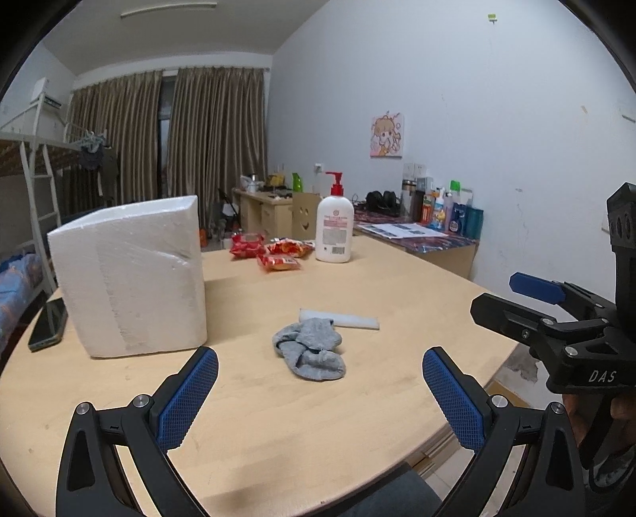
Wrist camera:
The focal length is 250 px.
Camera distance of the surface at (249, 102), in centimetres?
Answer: 289.4 centimetres
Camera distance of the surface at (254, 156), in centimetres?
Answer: 327.5 centimetres
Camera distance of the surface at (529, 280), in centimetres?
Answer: 16.0 centimetres
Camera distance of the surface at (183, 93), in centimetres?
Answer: 234.9 centimetres
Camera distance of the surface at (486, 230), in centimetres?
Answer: 94.3 centimetres
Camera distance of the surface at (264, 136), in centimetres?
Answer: 322.2 centimetres
